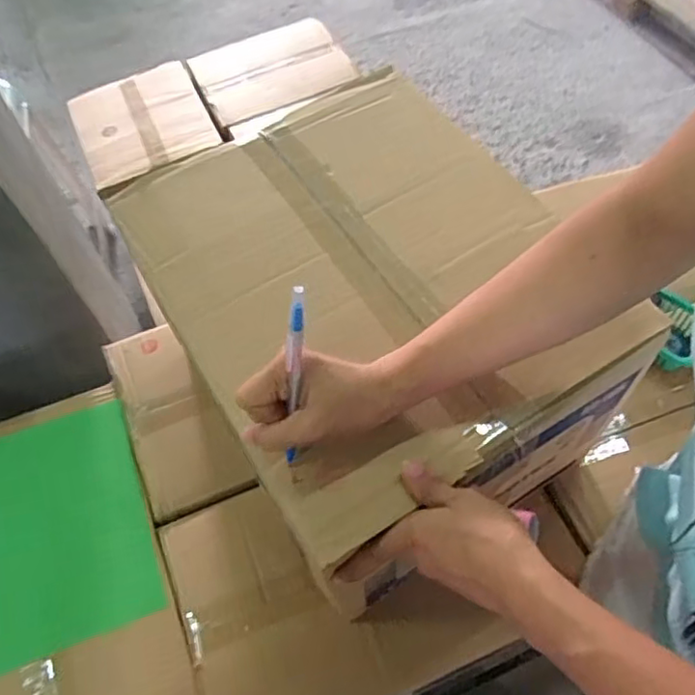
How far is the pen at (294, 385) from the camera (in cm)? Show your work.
Edges: (298, 285), (288, 464)
Actual size across the view ≈ 11.4 cm
Size in the image = √((298 - 288)² + (464 - 285)²) = 179 px
Focal length ≈ 620 px
Distance = focal length × actual size / size in the image = 620 × 11.4 / 179 = 39.5 cm
